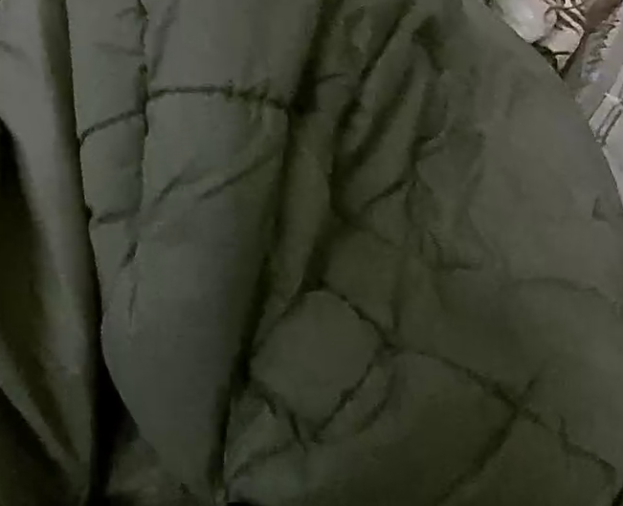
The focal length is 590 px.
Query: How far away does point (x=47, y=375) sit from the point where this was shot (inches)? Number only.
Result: 3.5
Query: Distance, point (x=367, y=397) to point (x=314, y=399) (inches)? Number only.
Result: 0.4
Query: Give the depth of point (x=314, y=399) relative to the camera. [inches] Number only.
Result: 4.2
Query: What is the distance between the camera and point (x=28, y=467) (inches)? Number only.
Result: 3.2
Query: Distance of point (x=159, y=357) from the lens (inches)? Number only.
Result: 3.7
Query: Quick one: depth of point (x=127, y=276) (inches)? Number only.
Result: 3.7
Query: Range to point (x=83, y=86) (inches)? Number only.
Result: 3.7
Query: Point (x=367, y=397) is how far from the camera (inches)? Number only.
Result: 4.3
